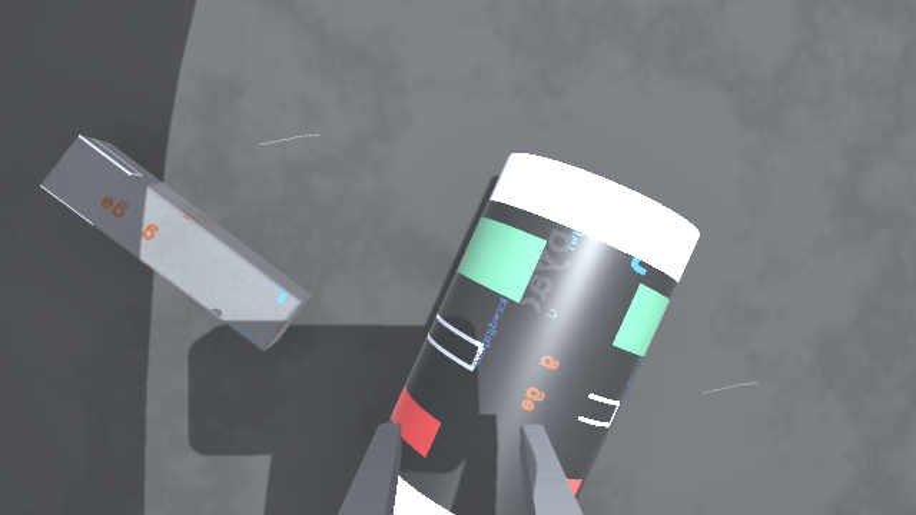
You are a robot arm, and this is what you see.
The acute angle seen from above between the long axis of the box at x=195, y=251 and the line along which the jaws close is 38 degrees.
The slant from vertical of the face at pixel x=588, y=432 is 54 degrees.
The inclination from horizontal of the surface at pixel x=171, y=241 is 0 degrees.
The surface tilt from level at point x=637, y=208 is 6 degrees.
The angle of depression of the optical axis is 86 degrees.
